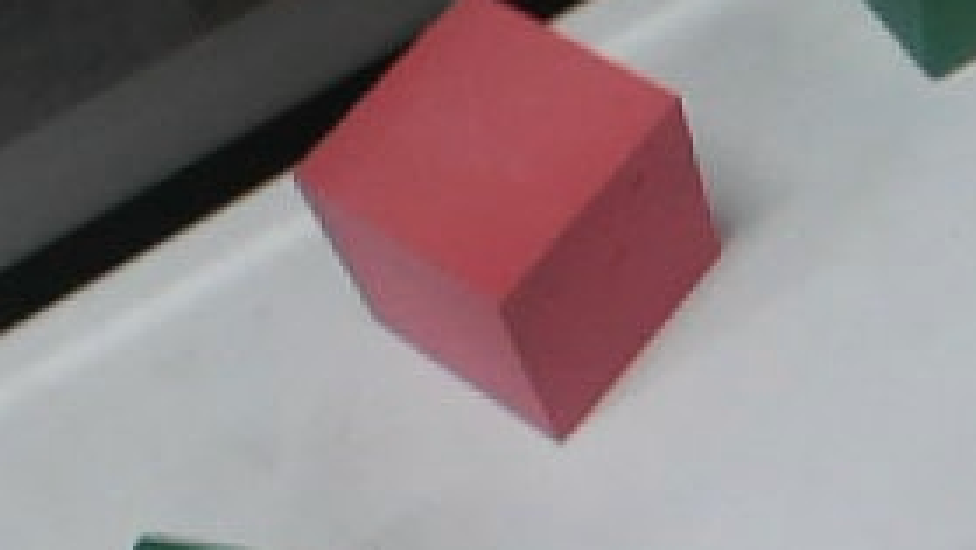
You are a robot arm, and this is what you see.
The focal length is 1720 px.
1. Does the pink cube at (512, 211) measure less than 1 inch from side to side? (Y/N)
N
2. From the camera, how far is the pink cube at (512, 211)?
Maybe 13.3 inches.
